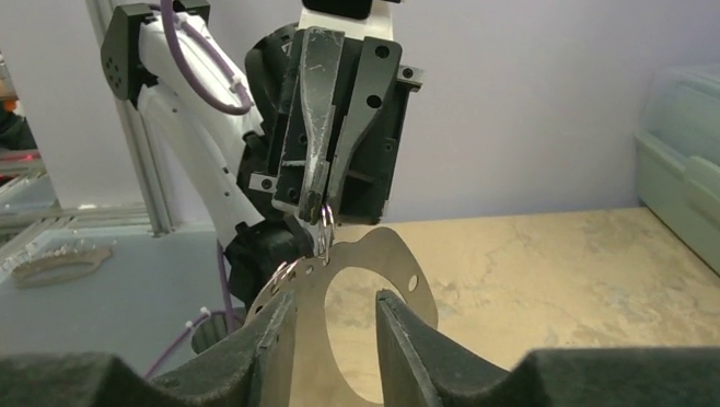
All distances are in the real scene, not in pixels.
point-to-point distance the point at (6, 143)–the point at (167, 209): 1050 mm
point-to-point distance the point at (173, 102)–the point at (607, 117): 634 mm
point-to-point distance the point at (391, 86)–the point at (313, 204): 96 mm
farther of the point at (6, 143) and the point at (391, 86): The point at (6, 143)
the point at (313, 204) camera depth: 188 mm
